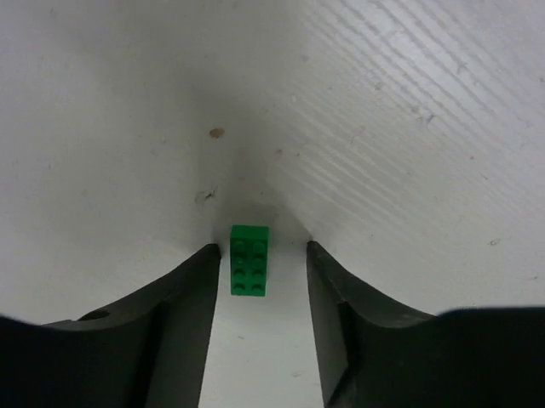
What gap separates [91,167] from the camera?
134mm

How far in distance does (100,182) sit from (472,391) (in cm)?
14.1

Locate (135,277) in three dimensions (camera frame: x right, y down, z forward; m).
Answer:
(-0.066, 0.034, 0.160)

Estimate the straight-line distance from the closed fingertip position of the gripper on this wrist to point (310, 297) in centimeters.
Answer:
2.9

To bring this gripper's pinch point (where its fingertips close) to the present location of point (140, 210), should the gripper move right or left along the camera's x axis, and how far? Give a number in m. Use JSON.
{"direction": "left", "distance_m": 0.051}

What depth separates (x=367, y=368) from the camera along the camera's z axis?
58 mm

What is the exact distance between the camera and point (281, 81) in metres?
0.117

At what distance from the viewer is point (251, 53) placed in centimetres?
11.3

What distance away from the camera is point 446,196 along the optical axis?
13.7 centimetres

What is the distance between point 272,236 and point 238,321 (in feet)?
0.180

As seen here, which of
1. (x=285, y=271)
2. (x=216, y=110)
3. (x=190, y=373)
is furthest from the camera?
(x=285, y=271)

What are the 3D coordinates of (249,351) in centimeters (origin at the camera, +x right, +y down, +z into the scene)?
(-1.3, 7.9, 18.3)

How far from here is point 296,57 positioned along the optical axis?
114 mm

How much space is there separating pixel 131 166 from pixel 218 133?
0.038 metres

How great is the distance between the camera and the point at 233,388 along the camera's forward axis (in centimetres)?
19.9

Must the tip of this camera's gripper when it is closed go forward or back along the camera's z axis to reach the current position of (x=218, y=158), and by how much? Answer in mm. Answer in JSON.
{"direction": "back", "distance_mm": 18}

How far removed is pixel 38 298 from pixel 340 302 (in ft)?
0.531

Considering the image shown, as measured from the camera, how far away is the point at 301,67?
115 millimetres

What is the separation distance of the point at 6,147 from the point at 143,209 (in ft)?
0.186

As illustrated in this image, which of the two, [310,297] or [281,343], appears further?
[281,343]

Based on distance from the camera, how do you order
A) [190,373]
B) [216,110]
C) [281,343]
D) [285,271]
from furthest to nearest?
1. [281,343]
2. [285,271]
3. [216,110]
4. [190,373]

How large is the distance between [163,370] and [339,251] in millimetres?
94

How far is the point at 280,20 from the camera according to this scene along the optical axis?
108 mm

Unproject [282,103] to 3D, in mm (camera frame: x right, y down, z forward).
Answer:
(3, -37, 121)

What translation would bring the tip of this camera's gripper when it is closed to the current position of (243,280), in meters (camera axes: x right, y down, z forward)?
(-0.009, 0.013, 0.000)

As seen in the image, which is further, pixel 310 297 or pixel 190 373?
pixel 310 297

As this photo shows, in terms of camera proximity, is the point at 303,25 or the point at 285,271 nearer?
the point at 303,25
